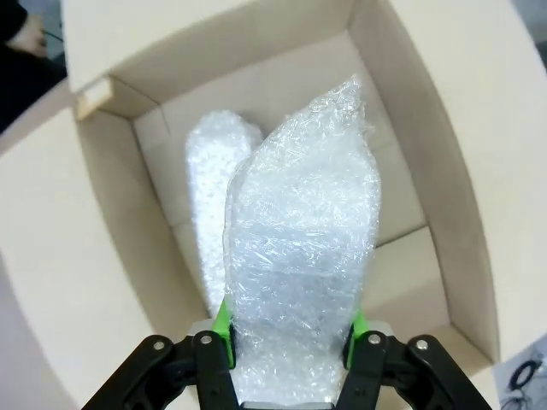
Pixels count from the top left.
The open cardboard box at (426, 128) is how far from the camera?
22.3 cm
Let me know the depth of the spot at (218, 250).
21.9 cm
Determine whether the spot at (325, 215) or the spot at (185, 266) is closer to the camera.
the spot at (325, 215)
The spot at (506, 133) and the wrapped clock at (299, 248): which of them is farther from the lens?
the spot at (506, 133)
